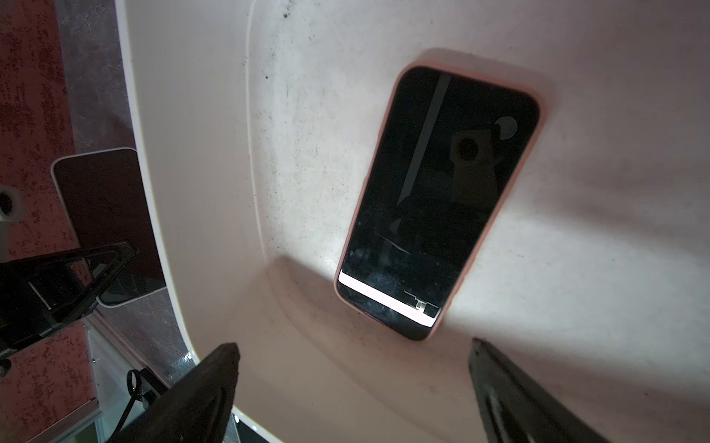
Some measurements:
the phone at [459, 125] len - 0.16 m
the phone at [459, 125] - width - 0.08 m
